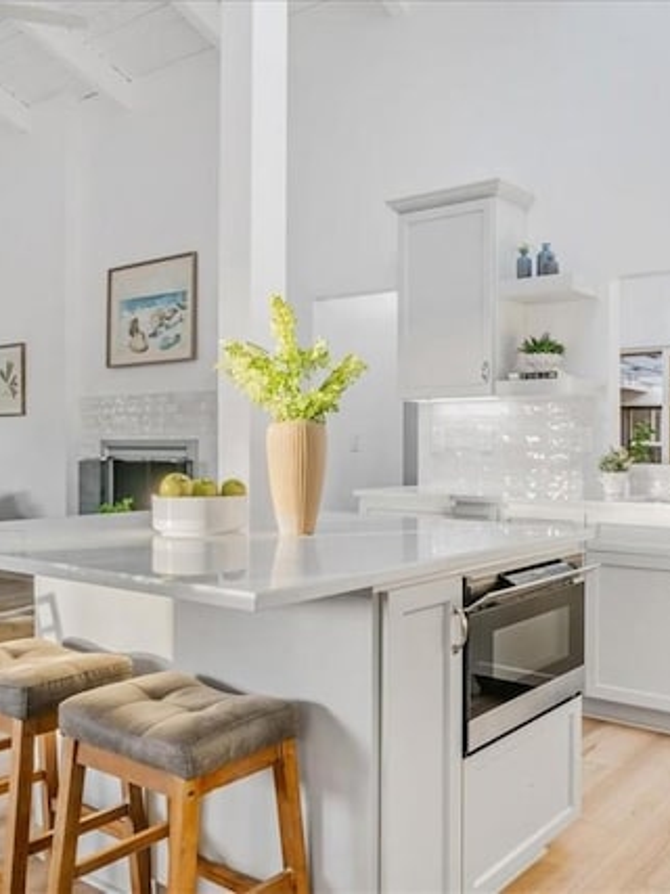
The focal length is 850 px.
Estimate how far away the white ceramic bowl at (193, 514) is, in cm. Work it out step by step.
Edge pixels: (150, 516), (247, 517)
True size ~ 24.6 cm
Size in the image = sqrt((247 - 150)**2 + (517 - 516)**2) = 97 px
Depth = focal length * true size / size in the image = 850 * 24.6 / 97 = 215.6 cm
